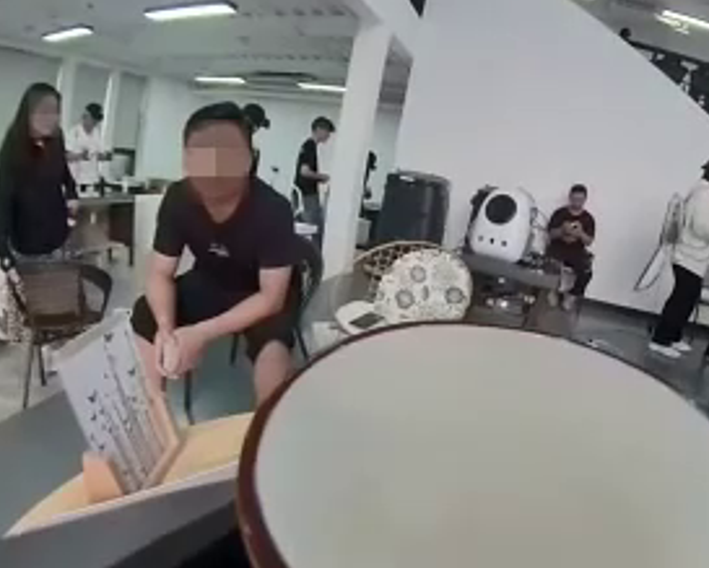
### is the camera less than 10 m away from point x=157, y=120
Answer in JSON.
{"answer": true}

### State how much farther from the camera point x=177, y=156 is than point x=481, y=312. Measure in metres. No need to be exact. Answer in JSON.
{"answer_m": 4.8}

### From the camera, how far is point x=437, y=40? Measure in metres. No need to be exact. Answer in JSON.
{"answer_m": 3.8}

### If you measured straight from point x=481, y=312 to point x=458, y=125 with a ruler, what would you get? Measure in metres. No need to be exact. Answer in JSON.
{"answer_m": 2.6}

### From where this photo was taken, how far away is point x=203, y=304? Measure in metres. No need to be exact. Answer in JSON.
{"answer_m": 1.4}

### What is the Euclidean distance between point x=203, y=304 and point x=634, y=247? Measure in metres. No need to be exact. Answer in JSON.
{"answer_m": 4.0}

### Less than 5.8 m between the lens and point x=634, y=247? Answer in JSON.
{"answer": true}

### Find the depth of point x=458, y=125. Measure in metres. No need to be exact. Answer in JSON.
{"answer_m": 3.9}

